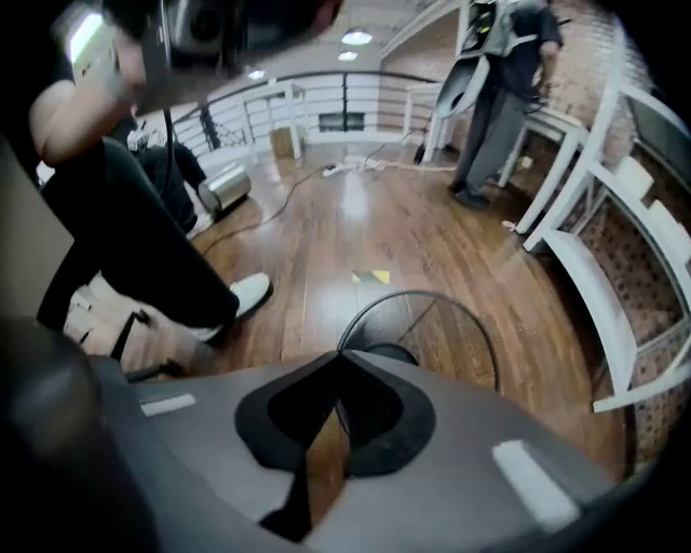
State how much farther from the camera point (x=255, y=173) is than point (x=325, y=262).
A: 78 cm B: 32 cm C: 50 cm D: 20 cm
A
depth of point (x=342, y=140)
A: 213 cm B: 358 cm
A
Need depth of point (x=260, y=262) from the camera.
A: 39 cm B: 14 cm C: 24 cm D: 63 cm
D
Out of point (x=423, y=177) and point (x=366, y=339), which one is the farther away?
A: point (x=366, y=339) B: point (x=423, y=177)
B
